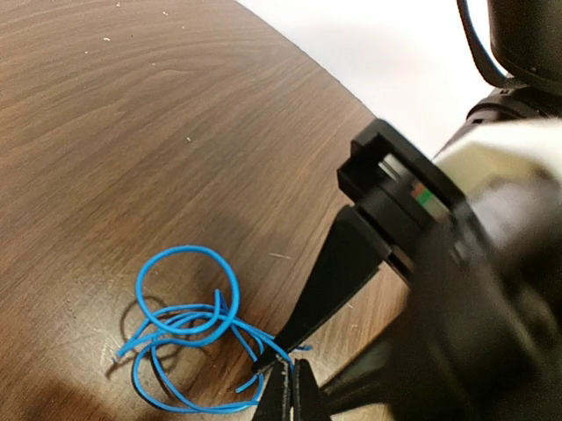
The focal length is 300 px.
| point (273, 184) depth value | 22.1 cm. |
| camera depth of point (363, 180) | 9.9 cm. |
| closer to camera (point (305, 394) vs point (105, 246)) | Point (305, 394). |
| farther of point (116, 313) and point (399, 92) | Point (399, 92). |
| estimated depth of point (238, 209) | 18.8 cm. |
